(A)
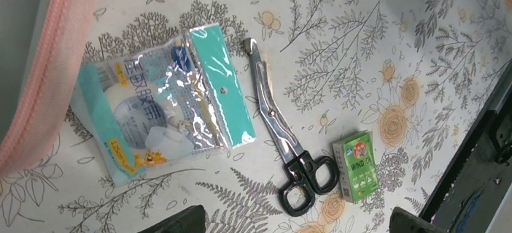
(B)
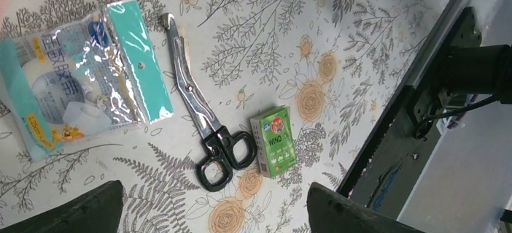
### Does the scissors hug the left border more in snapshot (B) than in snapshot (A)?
yes

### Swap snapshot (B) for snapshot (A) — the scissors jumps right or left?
right

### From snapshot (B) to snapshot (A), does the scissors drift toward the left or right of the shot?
right

